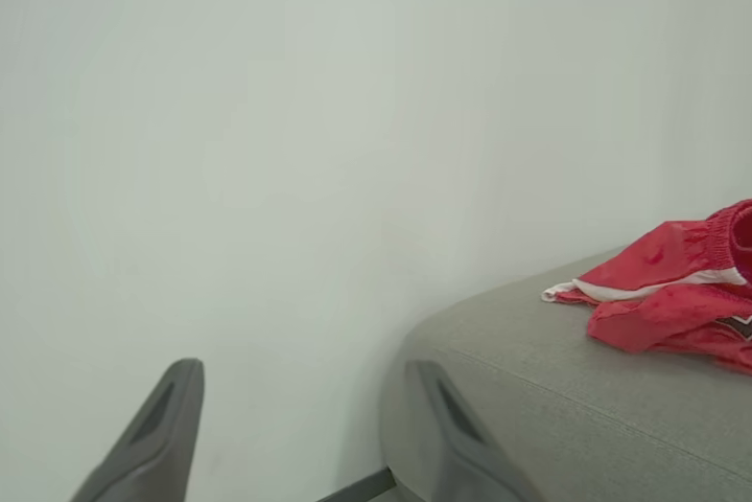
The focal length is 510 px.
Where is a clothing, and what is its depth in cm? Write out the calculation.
Pixel: (729, 283)
Opposite edges: (695, 352), (721, 210)
Apparent span = √((721 - 695)² + (352 - 210)²) = 144 px
Actual span ≈ 12.8 cm
Depth = focal length × actual span / apparent span = 510 × 12.8 / 144 = 45.3 cm
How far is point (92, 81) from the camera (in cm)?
44.0
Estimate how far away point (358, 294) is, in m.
0.679
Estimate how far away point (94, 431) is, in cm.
54.0
